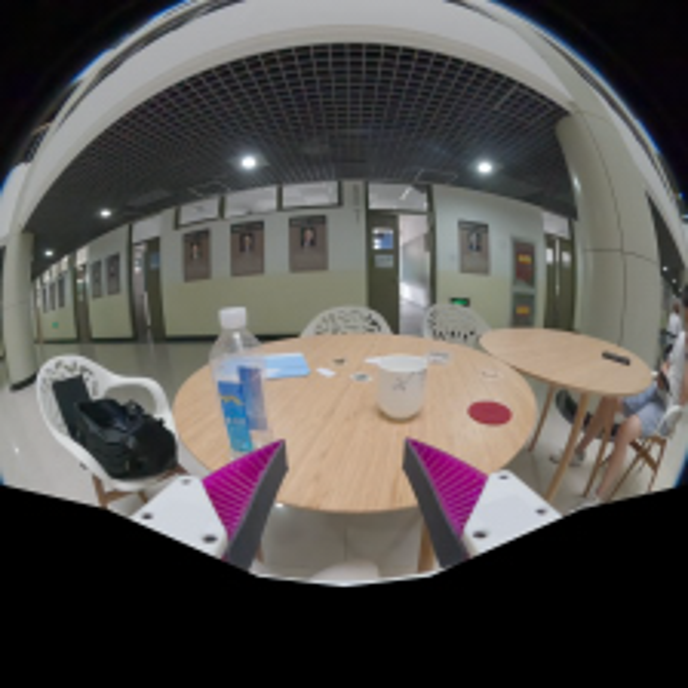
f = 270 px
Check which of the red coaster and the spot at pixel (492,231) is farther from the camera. The spot at pixel (492,231)
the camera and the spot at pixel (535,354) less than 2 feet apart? No
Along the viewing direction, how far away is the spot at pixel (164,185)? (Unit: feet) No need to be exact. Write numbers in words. Eight feet
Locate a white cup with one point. (400,388)
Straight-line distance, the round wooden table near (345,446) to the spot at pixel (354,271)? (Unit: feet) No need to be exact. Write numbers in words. Thirteen feet
